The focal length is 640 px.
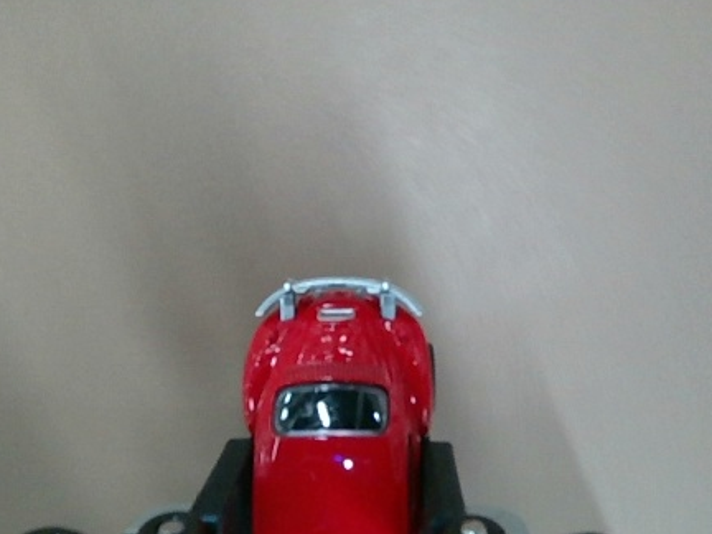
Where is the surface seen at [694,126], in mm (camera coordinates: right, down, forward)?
(144, -60, 262)

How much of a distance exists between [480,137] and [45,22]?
0.188 m

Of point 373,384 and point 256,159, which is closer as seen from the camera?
point 373,384

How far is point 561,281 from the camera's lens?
0.891 feet

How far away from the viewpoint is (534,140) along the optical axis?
0.265 m

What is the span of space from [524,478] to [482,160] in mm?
141

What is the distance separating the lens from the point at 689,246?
268 mm

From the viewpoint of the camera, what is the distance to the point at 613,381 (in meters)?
0.275

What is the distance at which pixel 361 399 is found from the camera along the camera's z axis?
13.4 cm

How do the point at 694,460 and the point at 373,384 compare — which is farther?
the point at 694,460

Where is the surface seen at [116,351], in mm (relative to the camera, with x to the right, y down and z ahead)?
(-104, 37, 282)

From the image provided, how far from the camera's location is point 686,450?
27.8cm

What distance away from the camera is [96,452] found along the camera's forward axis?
11.30 inches

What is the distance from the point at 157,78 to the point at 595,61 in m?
0.184

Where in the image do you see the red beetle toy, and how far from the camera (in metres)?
[335,483], 0.130 metres

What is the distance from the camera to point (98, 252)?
277 millimetres

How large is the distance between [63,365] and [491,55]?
0.227 metres
